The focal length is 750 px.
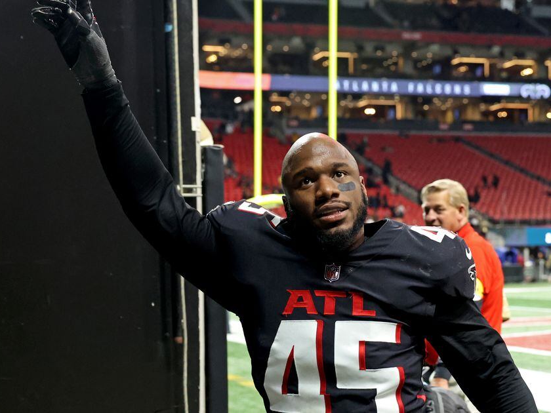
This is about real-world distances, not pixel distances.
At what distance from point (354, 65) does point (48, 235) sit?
3934 cm

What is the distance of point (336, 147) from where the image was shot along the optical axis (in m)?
1.91

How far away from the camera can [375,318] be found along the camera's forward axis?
6.08 feet

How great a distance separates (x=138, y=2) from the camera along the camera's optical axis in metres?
2.76

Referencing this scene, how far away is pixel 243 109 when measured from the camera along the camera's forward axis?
37.6 meters

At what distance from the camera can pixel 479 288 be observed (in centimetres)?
369

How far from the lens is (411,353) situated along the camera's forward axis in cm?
191

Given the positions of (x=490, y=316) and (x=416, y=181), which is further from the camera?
(x=416, y=181)

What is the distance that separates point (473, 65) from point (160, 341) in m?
43.0

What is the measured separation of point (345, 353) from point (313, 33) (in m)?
36.3

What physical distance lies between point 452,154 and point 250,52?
11871 millimetres

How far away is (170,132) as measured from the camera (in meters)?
2.84

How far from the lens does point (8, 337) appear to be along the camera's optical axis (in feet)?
8.42

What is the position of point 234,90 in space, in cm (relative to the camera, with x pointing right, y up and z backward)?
(-198, 567, -3691)

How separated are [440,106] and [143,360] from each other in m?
42.7

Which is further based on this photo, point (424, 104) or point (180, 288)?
point (424, 104)

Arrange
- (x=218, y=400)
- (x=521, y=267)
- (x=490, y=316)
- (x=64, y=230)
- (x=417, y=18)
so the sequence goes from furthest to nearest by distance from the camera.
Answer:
(x=417, y=18)
(x=521, y=267)
(x=490, y=316)
(x=218, y=400)
(x=64, y=230)

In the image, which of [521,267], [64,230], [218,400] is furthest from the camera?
[521,267]

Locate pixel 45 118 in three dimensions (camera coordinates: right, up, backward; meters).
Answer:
(-0.78, 0.30, -2.62)

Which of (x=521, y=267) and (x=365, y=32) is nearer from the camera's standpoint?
(x=521, y=267)

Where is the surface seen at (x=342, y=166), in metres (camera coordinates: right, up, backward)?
(0.17, 0.10, -1.88)

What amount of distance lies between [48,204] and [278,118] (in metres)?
34.9

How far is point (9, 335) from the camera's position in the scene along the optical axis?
2.57 m
